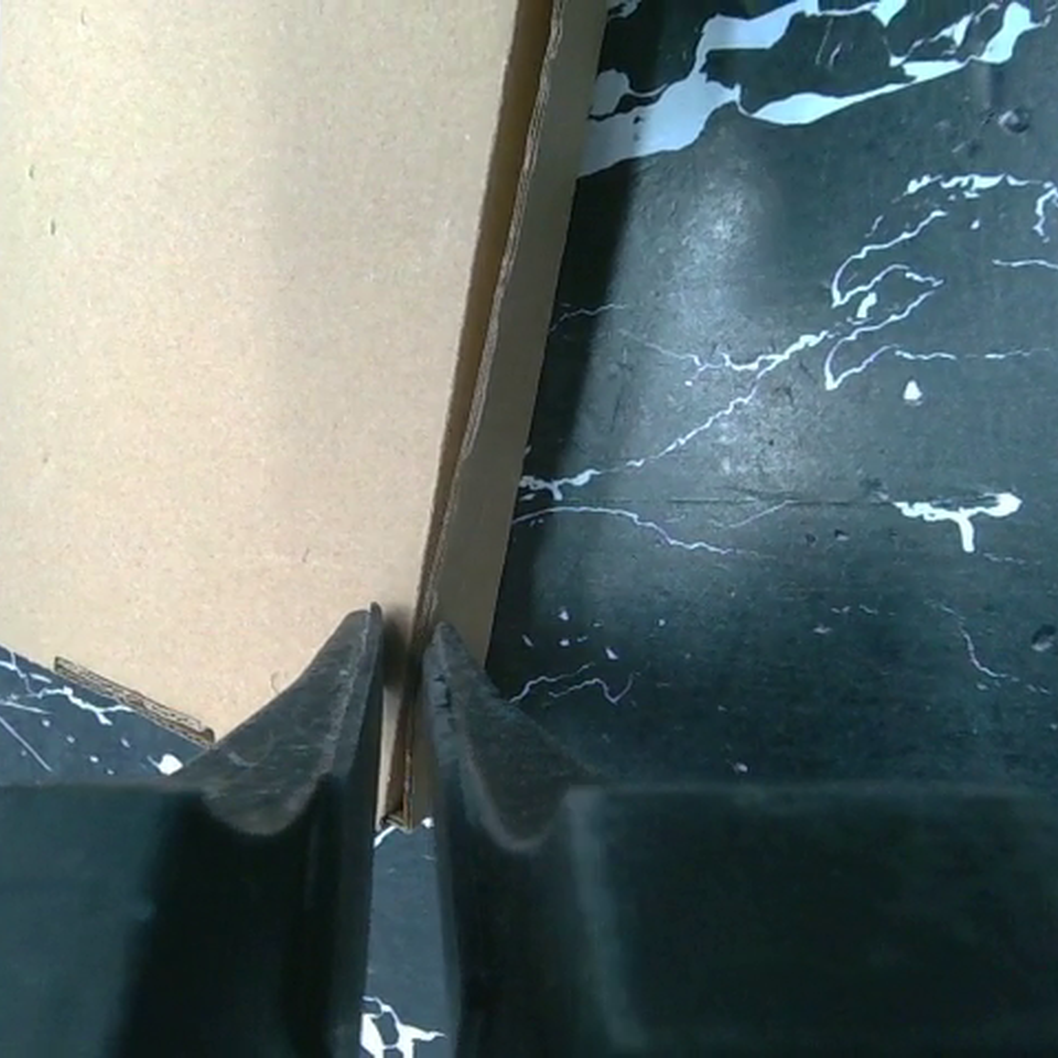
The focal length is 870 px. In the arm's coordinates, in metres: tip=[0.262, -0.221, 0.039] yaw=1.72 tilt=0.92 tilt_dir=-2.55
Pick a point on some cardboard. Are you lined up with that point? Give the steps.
Cardboard: at (276, 221)
Going straight down, the gripper lands at: (405, 643)
Offset right in the picture ≈ -0.029 m
Offset up in the picture ≈ 0.075 m
Picture right, in the arm's axes = (cos(yaw), sin(yaw)) = (cos(1.72), sin(1.72)) = (-0.149, 0.989)
Picture up, in the arm's axes = (-sin(yaw), cos(yaw)) = (-0.989, -0.149)
Move = offset right × picture right + offset up × picture up = -0.029 × (-0.149, 0.989) + 0.075 × (-0.989, -0.149) = (-0.070, -0.040) m
Target = tip + move = (0.262, -0.221) + (-0.070, -0.040) = (0.192, -0.261) m
Distance to move = √((-0.070)² + (-0.040)²) = 0.081 m
Lined up (within 0.02 m)? 0.081 ≥ 0.02, so no
